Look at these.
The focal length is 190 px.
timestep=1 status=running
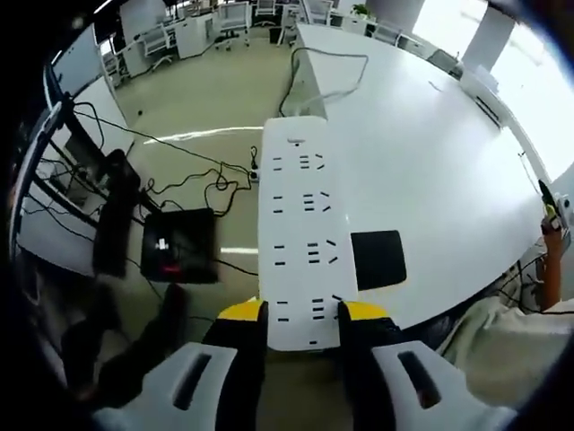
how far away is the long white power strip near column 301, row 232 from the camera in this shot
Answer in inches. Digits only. 5.7
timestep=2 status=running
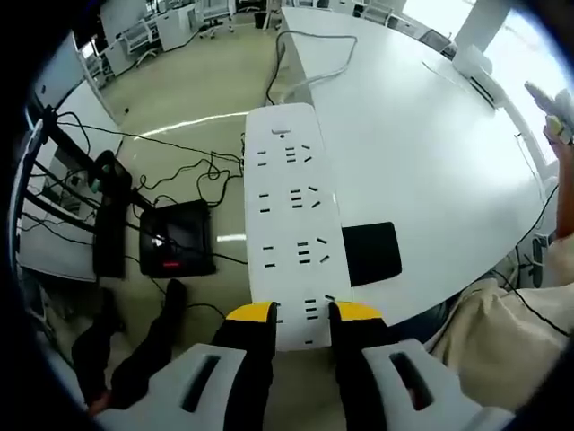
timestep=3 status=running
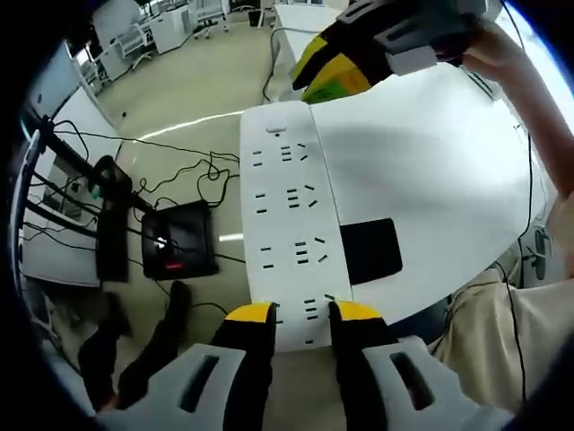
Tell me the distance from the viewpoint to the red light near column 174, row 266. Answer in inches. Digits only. 29.2
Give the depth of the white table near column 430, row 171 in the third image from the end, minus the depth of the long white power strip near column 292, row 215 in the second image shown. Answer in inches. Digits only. 2.8
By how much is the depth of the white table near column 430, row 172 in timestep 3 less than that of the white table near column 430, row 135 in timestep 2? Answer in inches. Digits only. 1.4
